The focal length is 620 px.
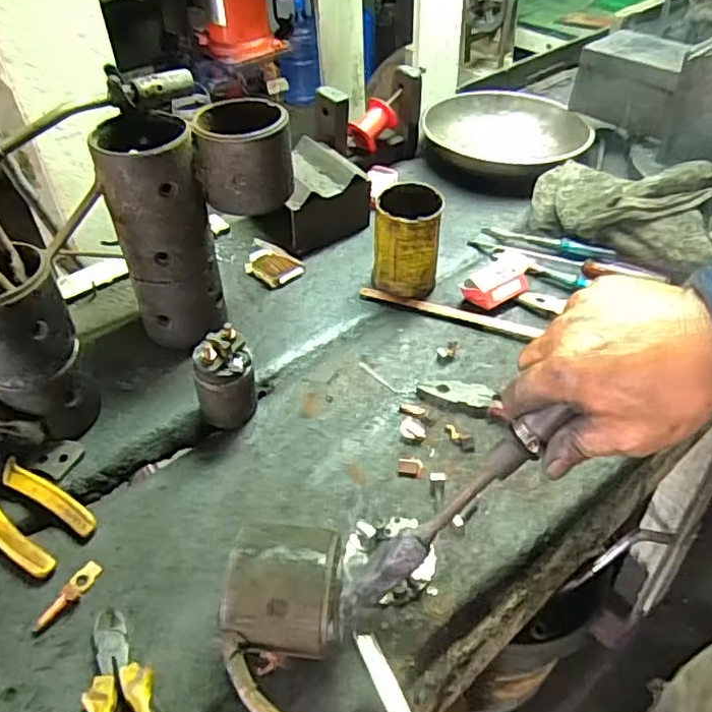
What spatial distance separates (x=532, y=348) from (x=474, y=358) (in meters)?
0.277

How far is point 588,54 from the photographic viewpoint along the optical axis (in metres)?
0.858

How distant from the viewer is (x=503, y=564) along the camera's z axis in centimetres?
51.0

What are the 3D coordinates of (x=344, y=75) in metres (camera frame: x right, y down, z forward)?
(-0.027, -0.638, 1.359)

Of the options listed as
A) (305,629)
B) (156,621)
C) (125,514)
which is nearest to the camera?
(305,629)

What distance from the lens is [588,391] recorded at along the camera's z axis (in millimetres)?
340

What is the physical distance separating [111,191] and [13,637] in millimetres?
355

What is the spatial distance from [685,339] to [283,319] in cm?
45.2

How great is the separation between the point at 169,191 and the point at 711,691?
60.2cm

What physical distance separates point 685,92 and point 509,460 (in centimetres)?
61.6

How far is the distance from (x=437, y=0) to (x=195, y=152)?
30.11 inches

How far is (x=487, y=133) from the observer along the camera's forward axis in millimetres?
990

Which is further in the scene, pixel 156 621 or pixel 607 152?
pixel 607 152

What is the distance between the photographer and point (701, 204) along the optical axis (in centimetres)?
70.1

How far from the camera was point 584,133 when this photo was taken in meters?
0.934

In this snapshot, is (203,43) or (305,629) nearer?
(305,629)

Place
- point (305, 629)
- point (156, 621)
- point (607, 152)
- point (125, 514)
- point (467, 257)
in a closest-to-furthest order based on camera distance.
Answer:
point (305, 629)
point (156, 621)
point (125, 514)
point (467, 257)
point (607, 152)

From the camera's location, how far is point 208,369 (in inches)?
21.26

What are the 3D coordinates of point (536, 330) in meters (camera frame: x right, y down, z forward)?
(0.194, -0.030, 0.675)

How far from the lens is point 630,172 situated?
3.172 ft

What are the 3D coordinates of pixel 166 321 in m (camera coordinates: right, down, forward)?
(-0.196, -0.036, 0.638)

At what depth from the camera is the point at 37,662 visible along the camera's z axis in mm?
463
